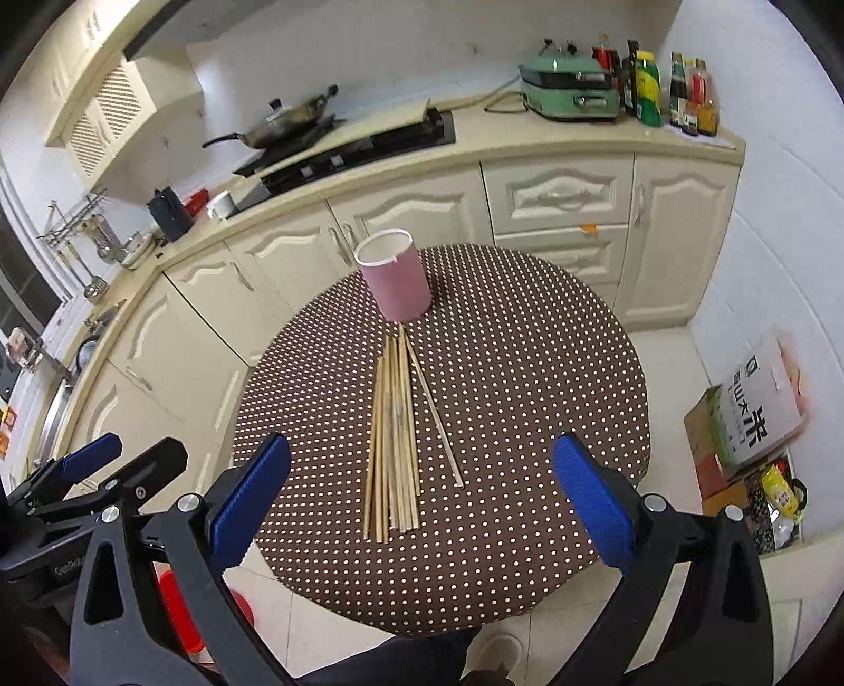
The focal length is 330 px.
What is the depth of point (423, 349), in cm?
42.5
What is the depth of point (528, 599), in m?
0.21
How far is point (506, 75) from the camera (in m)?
0.85
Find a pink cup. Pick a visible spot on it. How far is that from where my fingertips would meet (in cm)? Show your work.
Where the fingertips would meet: pixel (424, 433), depth ~ 12.9 cm
Pink cup: pixel (405, 289), depth ~ 42.5 cm
Forward = object depth - fingertip depth = 42.5 - 12.9 = 29.6 cm
Right of the fingertips ~ -2.1 cm
Down from the fingertips ~ -10.9 cm
Distance = sqrt(forward**2 + right**2 + down**2) = sqrt(29.6**2 + (-2.1)**2 + (-10.9)**2) = 31.6 cm
